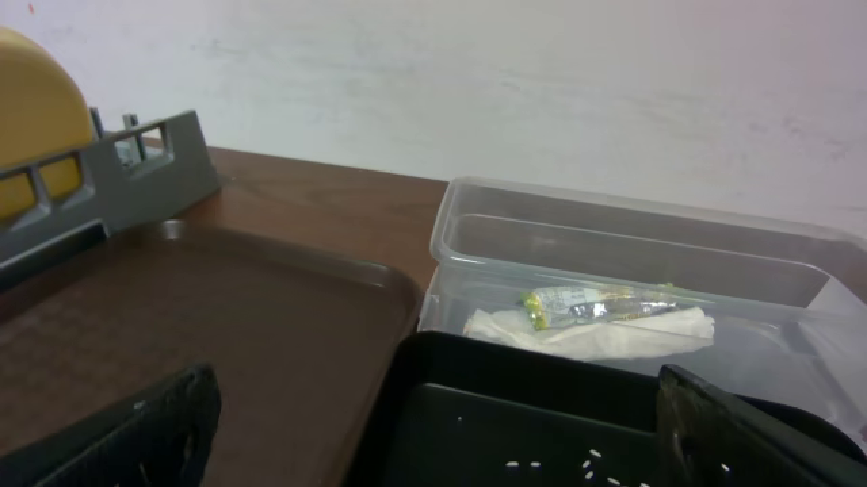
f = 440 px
Prompt: The black tray at x=497, y=414 is on the left or the right of the end effector? Reply in plain English.
Response: With respect to the fingers, the black tray at x=497, y=414 is located on the right.

Prompt: What left/right and up/down correction puts the yellow plate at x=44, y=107 dead ahead of the jaws? Reply in plain English.
Response: The sideways and vertical offset from the gripper's axis to the yellow plate is 0.298 meters to the left and 0.026 meters up.

Prompt: Check whether the white napkin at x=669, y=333 lies right of the TCP.
Response: yes

Prompt: I need the approach-axis distance from the fingertips to the black tray at x=497, y=414. Reply in plain English.
Response: The approach-axis offset between the TCP and the black tray at x=497, y=414 is 0.147 meters.

Prompt: Tool frame: the black tray at x=497, y=414's up/down offset from the tool axis? Reply in plain English.
Response: The end-effector-frame vertical offset from the gripper line to the black tray at x=497, y=414 comes out to 0.155 meters down.

